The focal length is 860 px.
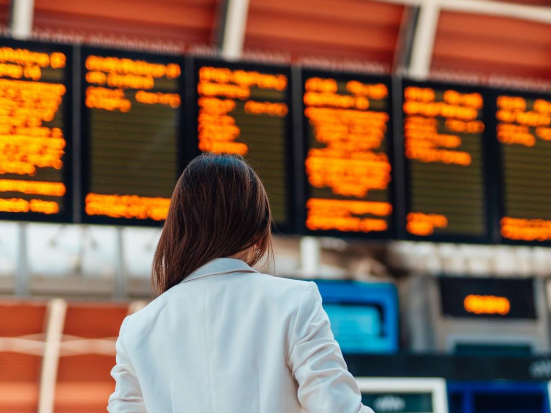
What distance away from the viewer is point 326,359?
1462 millimetres

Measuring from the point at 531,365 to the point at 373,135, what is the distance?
1.83 meters

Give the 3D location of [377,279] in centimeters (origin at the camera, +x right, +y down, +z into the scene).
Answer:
(81, 58, 687)

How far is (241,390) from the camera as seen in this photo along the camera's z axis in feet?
5.05

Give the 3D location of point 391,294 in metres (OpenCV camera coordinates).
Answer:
(0.79, 0.60, 5.87)

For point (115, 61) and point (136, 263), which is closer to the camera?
point (115, 61)

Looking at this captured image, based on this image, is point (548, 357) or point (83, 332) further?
point (83, 332)

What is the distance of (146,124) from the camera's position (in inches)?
215

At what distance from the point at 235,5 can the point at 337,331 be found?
295cm

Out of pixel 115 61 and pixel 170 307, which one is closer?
pixel 170 307

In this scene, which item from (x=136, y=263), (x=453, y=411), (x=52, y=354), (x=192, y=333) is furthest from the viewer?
(x=52, y=354)

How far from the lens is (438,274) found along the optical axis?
615cm

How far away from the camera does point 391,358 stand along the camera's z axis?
5.16 metres

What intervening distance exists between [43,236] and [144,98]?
1.94 m

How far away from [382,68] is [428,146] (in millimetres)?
1851

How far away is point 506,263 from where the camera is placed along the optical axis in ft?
24.2

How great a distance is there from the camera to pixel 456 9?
7660 mm

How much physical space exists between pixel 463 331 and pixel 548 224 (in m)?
0.96

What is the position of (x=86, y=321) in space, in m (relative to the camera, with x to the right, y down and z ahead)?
(-3.34, 2.04, 15.20)

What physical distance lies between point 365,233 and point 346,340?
2.35 feet

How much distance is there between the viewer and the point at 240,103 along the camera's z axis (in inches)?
224

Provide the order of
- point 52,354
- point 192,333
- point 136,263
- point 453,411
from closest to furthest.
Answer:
point 192,333 < point 453,411 < point 136,263 < point 52,354

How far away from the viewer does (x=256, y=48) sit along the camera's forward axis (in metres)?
7.36
